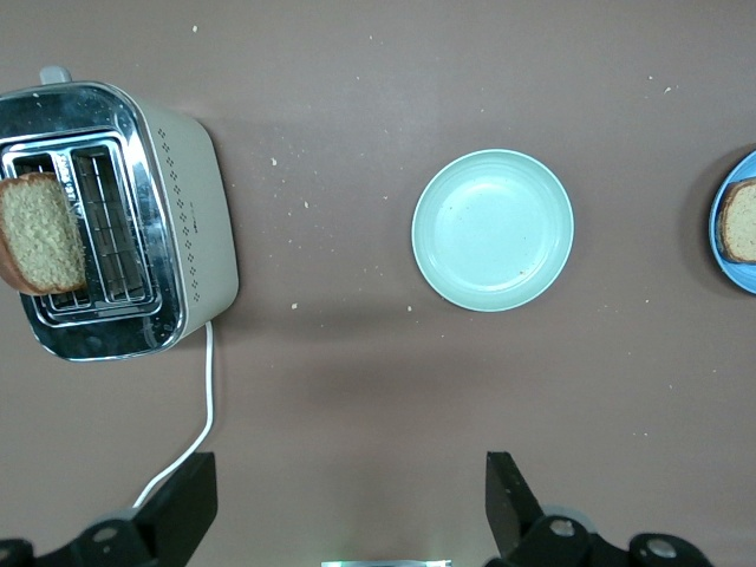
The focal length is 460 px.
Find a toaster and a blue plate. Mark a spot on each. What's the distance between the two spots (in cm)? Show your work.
Toaster: at (132, 162), depth ≈ 39.3 cm
Blue plate: at (491, 223), depth ≈ 57.2 cm
Difference in the image plane ≈ 35.4 cm
Depth difference = 57.2 − 39.3 = 17.9 cm
Straight-line distance = √(difference in the image plane² + depth difference²) = √(35.4² + 17.9²) = 39.7 cm
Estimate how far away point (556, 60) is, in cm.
53.9
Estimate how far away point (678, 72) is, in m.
0.540
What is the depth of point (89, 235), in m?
0.410
